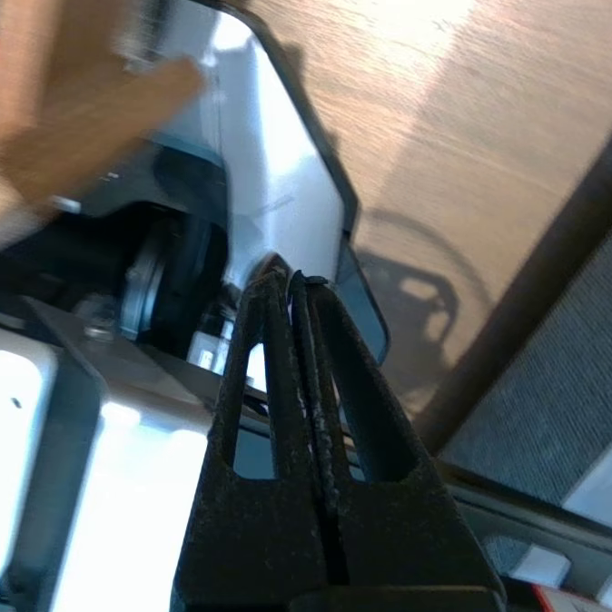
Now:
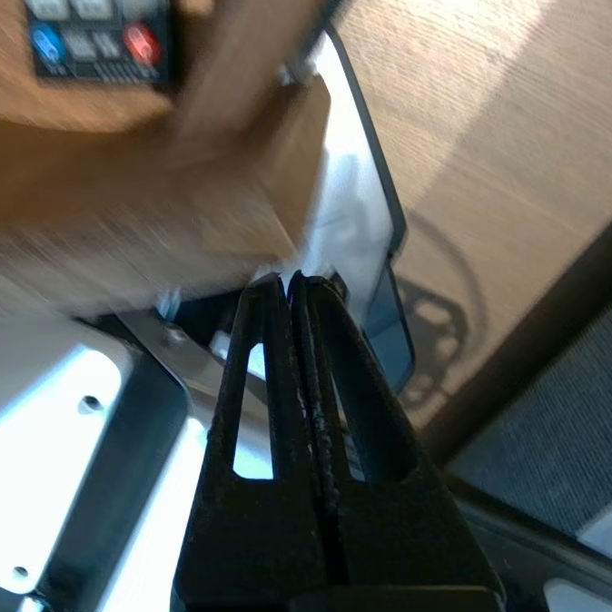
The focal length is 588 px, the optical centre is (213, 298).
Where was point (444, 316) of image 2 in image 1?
[431, 291]
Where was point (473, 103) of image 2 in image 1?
[428, 73]
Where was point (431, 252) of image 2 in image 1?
[407, 228]
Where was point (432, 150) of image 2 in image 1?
[394, 125]
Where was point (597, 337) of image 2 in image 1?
[578, 292]
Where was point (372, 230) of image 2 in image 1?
[323, 209]
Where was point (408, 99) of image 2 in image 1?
[362, 77]
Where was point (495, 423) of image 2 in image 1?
[491, 392]
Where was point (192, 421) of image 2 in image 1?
[101, 408]
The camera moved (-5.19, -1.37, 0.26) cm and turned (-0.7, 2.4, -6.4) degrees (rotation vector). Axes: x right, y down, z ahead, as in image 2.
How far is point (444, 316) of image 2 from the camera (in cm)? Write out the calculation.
Same point in image 1: (431, 291)
Lens distortion: small
With the camera's turn undone = (431, 291) rotated by (0.7, -2.4, 6.4) degrees = (403, 307)
Parallax in x = 403 − 444 = -41 px
Pixels from centre = 403 − 213 = 190 px
Depth = (focal length × move right − pixels from centre × move ahead) ÷ parallax = (588 × (-5.19) − 190 × 0.26) ÷ (-41) = (-3051.72 − 49.4) ÷ (-41) = -3101.12 ÷ (-41) = 75.6 cm
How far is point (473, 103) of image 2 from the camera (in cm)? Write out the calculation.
Same point in image 1: (428, 73)
Lens distortion: small
With the camera's turn undone = (428, 73) rotated by (0.7, -2.4, 6.4) degrees = (425, 92)
Parallax in x = 425 − 473 = -48 px
Pixels from centre = 425 − 213 = 212 px
Depth = (focal length × move right − pixels from centre × move ahead) ÷ parallax = (588 × (-5.19) − 212 × 0.26) ÷ (-48) = (-3051.72 − 55.12) ÷ (-48) = -3106.84 ÷ (-48) = 64.7 cm
